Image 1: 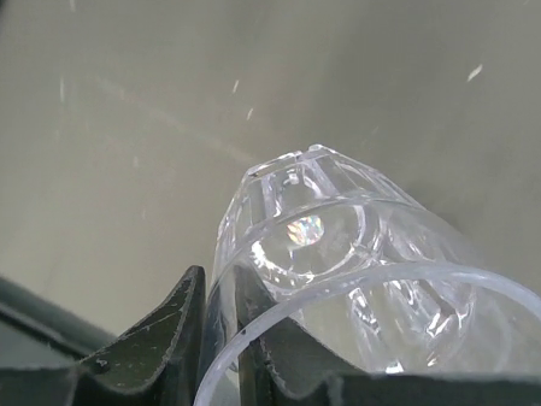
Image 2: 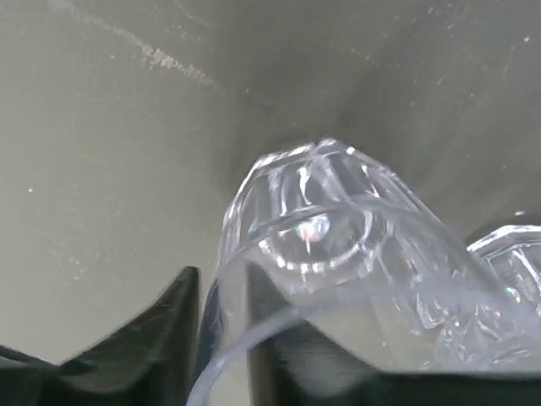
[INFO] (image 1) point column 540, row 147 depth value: 0.323 m
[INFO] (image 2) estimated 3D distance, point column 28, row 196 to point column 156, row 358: 0.133 m
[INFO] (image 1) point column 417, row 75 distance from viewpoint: 0.318 m
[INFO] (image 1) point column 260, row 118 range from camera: 0.331 m
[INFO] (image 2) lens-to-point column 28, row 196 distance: 0.180 m
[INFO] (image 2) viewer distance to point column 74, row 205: 0.182 m
